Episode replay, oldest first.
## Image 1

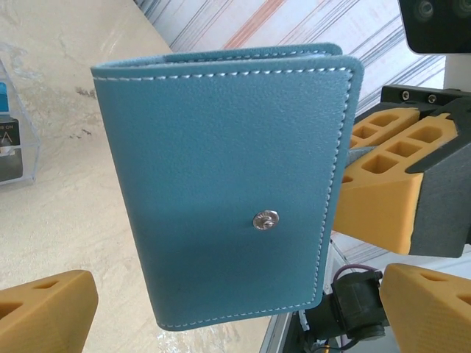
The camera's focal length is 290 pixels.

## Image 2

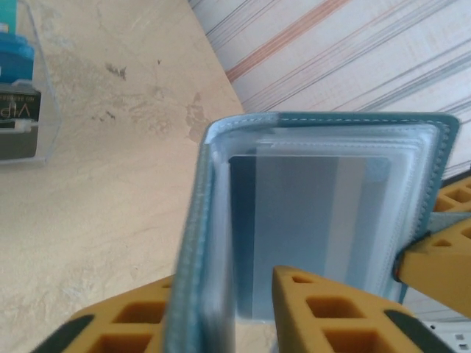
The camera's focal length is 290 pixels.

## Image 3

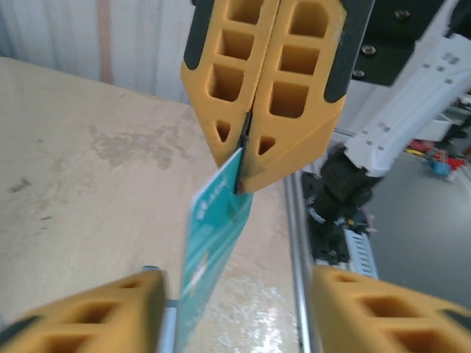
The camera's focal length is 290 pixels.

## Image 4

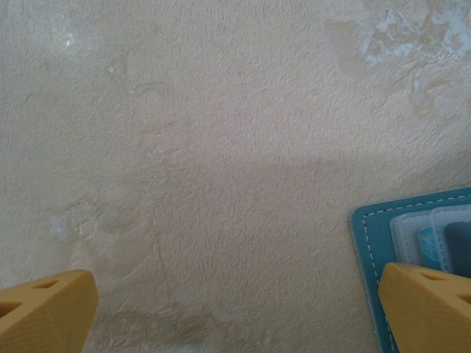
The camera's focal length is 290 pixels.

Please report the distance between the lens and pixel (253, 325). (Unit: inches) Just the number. 3.9
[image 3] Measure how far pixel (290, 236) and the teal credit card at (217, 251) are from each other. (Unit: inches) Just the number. 17.0
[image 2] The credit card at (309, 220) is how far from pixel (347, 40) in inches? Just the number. 23.8
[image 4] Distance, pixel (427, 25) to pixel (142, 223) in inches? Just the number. 4.9
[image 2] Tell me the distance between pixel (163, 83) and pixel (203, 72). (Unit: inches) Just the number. 5.9
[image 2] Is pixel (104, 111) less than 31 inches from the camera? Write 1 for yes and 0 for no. 1
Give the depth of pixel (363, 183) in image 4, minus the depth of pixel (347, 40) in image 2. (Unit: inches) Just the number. -19.4
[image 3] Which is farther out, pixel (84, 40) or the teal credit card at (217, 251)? pixel (84, 40)
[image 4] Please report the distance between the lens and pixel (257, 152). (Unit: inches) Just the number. 4.0
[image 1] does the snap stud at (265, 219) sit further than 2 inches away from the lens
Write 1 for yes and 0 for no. 1
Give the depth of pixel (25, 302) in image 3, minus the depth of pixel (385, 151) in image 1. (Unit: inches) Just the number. 8.4
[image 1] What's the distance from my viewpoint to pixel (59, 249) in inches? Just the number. 10.8
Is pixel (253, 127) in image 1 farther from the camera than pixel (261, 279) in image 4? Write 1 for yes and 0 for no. 0
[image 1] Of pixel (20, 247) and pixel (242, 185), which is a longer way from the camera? pixel (20, 247)
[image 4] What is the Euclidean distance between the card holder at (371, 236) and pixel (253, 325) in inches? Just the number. 2.0
